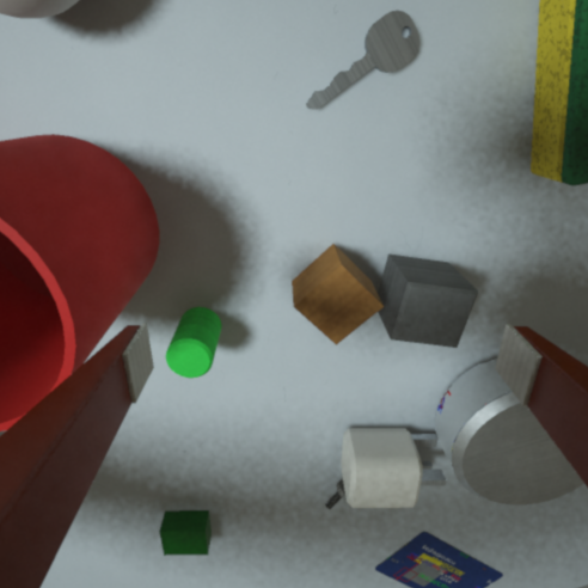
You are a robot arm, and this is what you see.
Looking at the cylinder @ (194,343) and the can @ (500,442), the camera sits closer to the cylinder.
From the lens, the plug @ (386,467) is about 228 millimeters away.
The bolt @ (336,495) is more remote from the camera than the key @ (378,54) by 107 millimeters.
The block @ (424,301) is at a depth of 178 millimeters.
